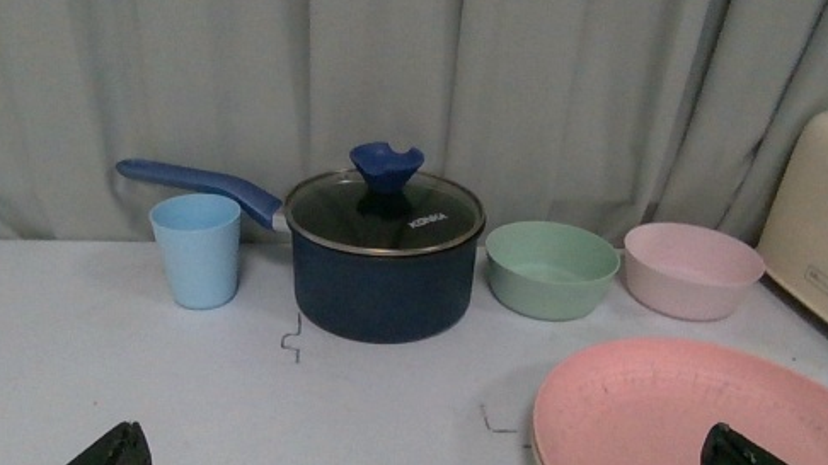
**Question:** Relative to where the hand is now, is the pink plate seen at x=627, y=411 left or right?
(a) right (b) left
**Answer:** (a) right

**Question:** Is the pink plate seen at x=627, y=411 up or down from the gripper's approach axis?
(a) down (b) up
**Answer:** (a) down

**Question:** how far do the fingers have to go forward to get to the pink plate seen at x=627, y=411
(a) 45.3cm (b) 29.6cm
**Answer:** (b) 29.6cm

